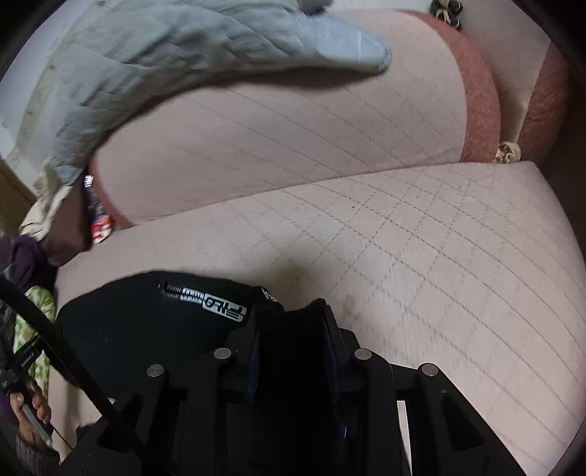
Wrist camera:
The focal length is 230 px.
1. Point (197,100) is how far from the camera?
approx. 22.4 cm
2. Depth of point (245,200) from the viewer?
approx. 30.9 cm
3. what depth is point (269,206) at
approx. 28.4 cm
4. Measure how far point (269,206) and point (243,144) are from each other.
approx. 8.9 cm
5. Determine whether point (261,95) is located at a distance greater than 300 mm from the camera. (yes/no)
no
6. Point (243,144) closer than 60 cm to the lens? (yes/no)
yes
